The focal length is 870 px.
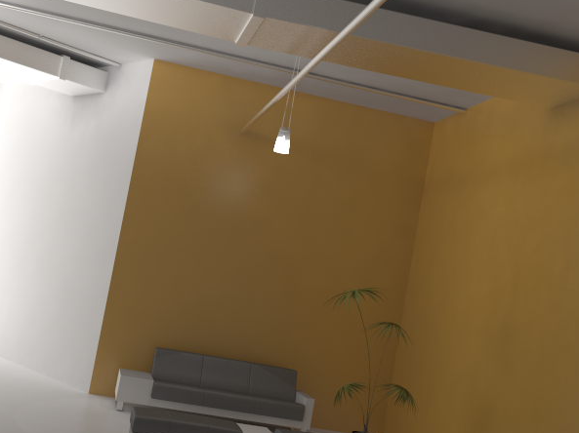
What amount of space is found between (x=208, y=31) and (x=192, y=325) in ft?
15.2

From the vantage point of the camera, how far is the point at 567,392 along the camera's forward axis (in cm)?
768

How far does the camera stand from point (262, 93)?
11.9 metres

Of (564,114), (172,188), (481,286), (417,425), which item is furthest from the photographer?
(172,188)

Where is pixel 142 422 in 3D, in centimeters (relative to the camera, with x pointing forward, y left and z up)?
(771, 132, -185)

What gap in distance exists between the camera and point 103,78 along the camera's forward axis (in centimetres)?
1239

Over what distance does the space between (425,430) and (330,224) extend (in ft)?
10.1

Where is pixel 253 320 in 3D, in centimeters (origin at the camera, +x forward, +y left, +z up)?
(1168, 49, -140)

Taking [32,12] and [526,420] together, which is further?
[32,12]

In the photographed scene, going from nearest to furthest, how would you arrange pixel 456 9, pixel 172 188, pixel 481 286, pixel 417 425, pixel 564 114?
1. pixel 456 9
2. pixel 564 114
3. pixel 481 286
4. pixel 417 425
5. pixel 172 188

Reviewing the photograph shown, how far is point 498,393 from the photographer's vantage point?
8.92 metres

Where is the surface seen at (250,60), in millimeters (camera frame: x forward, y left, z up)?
(10715, 484, 1927)

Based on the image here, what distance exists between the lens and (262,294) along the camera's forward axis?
461 inches

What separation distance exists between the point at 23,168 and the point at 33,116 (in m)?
0.86

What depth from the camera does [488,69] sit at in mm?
7988

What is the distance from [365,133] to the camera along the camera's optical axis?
12155 millimetres

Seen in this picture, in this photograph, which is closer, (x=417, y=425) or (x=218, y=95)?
(x=417, y=425)

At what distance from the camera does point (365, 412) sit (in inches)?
470

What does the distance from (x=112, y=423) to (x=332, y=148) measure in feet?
16.0

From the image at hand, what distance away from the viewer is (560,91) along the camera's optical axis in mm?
8327

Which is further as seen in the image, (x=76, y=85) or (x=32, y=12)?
(x=76, y=85)

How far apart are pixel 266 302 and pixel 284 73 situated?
3.08 meters

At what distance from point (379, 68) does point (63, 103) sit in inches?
255
